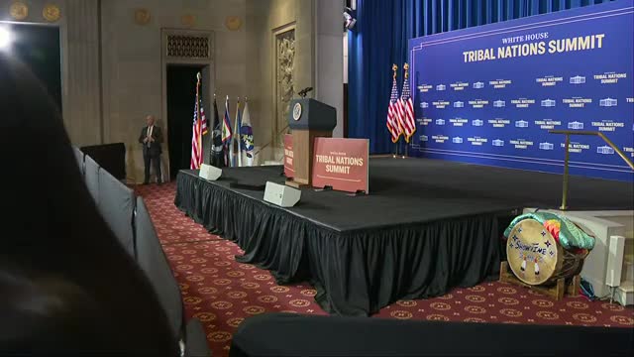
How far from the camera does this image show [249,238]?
5.15 metres

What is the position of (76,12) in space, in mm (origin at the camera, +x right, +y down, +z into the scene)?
(-4328, -2989, 10703)

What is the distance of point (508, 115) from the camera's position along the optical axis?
8969 millimetres

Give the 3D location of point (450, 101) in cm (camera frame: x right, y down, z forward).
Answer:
(228, -132, 1018)

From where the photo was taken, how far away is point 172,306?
0.57m

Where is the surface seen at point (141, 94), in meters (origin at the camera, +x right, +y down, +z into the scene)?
(-3.32, -1.58, 11.23)

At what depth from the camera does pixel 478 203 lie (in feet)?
15.5

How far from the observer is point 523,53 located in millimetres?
8641

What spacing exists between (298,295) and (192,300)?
2.31 ft

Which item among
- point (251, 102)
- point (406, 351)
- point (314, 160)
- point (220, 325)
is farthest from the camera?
point (251, 102)

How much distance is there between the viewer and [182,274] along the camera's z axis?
463 cm

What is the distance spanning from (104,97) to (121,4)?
174 cm

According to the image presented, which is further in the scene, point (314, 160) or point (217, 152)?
point (217, 152)

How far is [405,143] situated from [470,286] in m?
7.32

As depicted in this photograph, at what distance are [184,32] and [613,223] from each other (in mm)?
9415

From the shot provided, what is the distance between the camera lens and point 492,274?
173 inches

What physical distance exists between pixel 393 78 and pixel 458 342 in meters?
11.1

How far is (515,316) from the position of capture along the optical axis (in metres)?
3.56

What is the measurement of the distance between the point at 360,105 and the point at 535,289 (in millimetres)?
9108

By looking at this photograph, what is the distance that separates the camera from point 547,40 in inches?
324

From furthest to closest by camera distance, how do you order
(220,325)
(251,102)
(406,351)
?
(251,102) → (220,325) → (406,351)

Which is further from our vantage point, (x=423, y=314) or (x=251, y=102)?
(x=251, y=102)

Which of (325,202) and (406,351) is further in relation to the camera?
(325,202)
